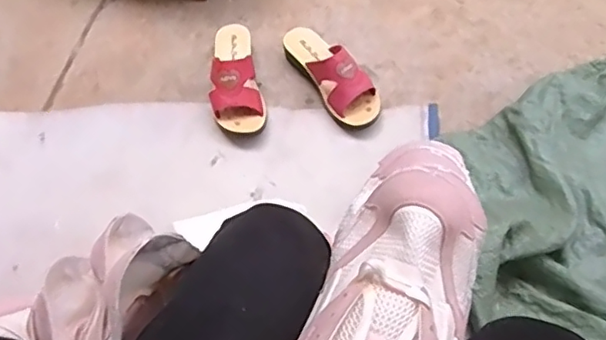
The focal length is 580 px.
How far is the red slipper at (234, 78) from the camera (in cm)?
100.1
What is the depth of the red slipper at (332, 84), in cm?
98.3
